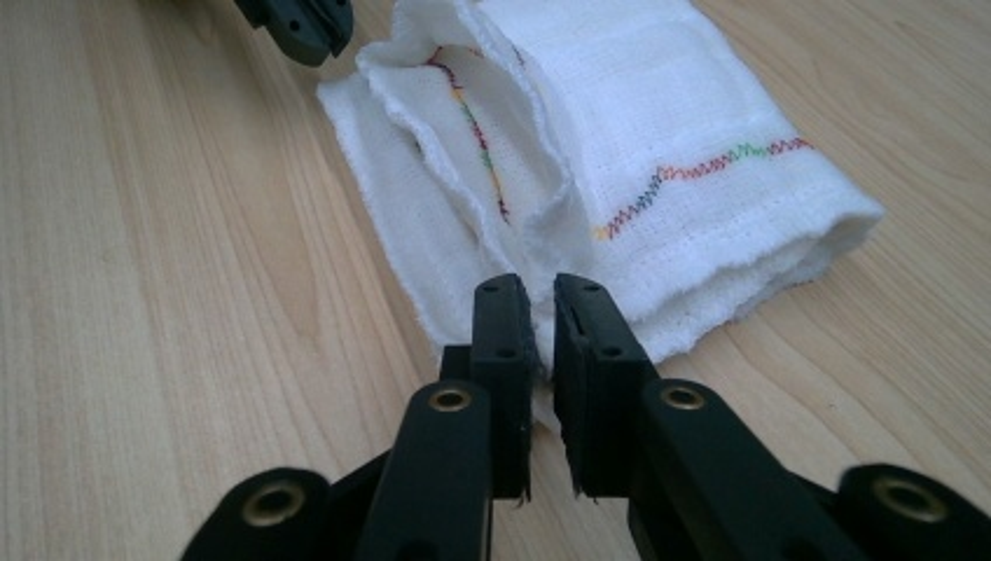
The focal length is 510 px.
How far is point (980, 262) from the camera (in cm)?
16.8
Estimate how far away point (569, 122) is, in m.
0.14
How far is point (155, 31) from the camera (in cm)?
20.3
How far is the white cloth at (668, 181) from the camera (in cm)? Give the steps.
Actual size ≈ 13.5 cm
Edge pixels: (358, 181), (847, 181)
Apparent size = 847 - 358 = 489 px
Depth = focal length × actual size / apparent size = 510 × 13.5 / 489 = 14.1 cm
